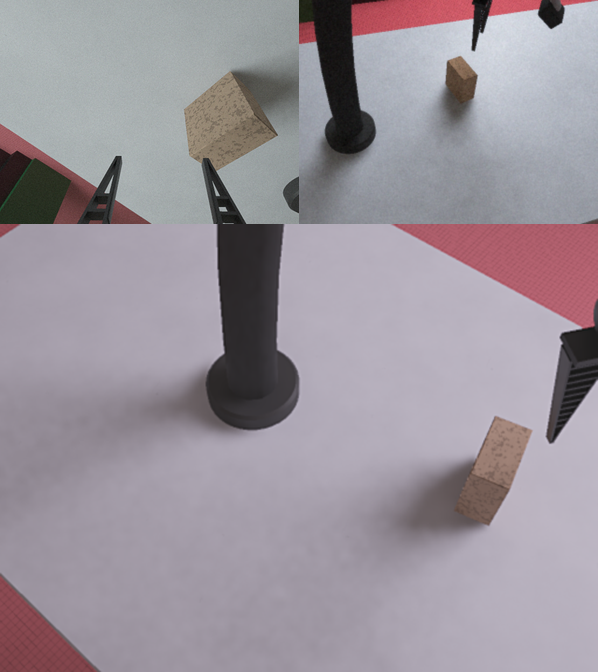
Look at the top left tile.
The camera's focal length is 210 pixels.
Query: Estimate the camera's range to the point at (x=162, y=198).
[A] 34.0 cm
[B] 21.9 cm
[C] 9.1 cm
[D] 14.1 cm
Result: [A]
Query: How far away does the point at (x=18, y=221) sit from the point where this was shot?
[A] 67.5 cm
[B] 133.8 cm
[C] 265.3 cm
[D] 526.2 cm
Result: [B]
Query: how far away is the box @ (x=226, y=123) from the camera in this shot
[A] 43.4 cm
[B] 15.9 cm
[C] 26.2 cm
Result: [B]
Query: Who is nearer to the camera, the point at (x=44, y=54) or the point at (x=233, y=9)?
[A] the point at (x=233, y=9)
[B] the point at (x=44, y=54)
Result: [A]
Query: depth from camera for the point at (x=103, y=29)
[A] 18.2 cm
[B] 12.4 cm
Result: [A]
Query: distance camera the point at (x=267, y=143)
[A] 53.6 cm
[B] 25.1 cm
Result: [B]
